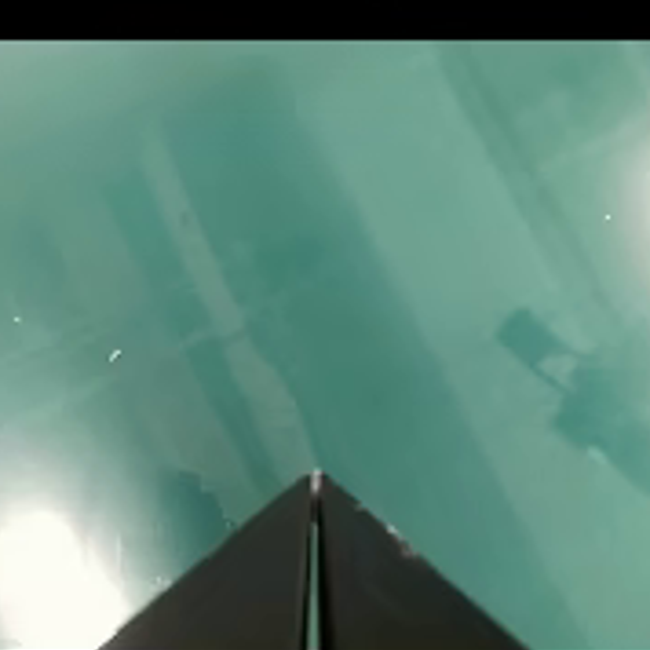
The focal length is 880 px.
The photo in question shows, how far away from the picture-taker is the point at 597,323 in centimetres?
49.2

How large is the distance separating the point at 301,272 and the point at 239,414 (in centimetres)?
8.4

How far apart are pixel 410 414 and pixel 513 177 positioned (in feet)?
0.498

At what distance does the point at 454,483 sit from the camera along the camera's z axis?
45.9 cm

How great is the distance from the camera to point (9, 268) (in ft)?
1.484

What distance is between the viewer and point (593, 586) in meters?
0.457

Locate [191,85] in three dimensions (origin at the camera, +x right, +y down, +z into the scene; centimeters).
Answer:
(-7.3, -13.2, 49.0)

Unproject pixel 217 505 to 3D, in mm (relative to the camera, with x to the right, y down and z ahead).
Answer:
(-54, 91, 439)

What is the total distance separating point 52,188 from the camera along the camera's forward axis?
46.5 cm

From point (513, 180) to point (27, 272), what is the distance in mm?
271

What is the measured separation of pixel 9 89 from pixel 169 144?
0.293 feet

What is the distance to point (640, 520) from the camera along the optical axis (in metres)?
0.469

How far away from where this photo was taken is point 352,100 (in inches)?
19.77

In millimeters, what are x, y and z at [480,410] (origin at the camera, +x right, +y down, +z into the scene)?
(83, 46, 470)

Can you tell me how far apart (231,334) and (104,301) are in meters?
0.068

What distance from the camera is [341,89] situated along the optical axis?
0.503m

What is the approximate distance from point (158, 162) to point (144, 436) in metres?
0.148

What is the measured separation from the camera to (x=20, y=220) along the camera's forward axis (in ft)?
1.505
